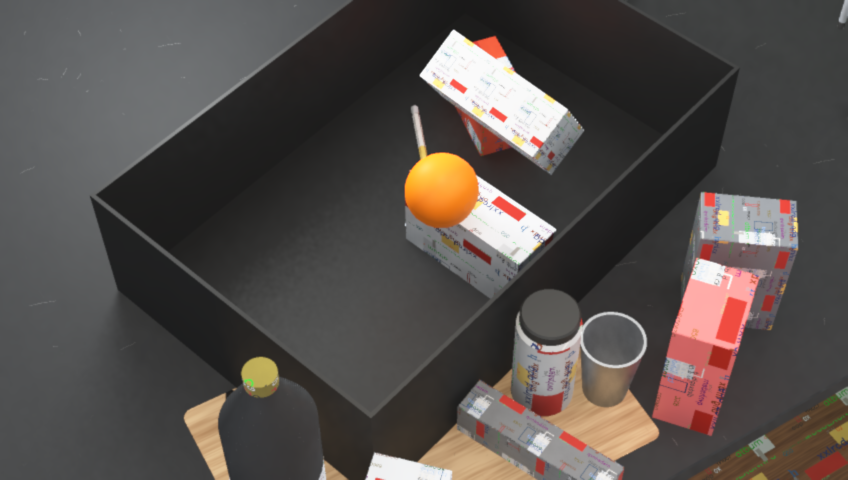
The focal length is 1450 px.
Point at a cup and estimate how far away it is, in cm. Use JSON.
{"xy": [610, 348], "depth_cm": 154.6}
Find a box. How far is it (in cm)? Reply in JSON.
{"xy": [747, 246], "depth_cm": 149.5}
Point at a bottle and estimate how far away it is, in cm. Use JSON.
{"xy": [270, 428], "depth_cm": 123.3}
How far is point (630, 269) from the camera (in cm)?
166.0
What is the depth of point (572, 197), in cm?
171.9
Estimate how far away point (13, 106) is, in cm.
181.6
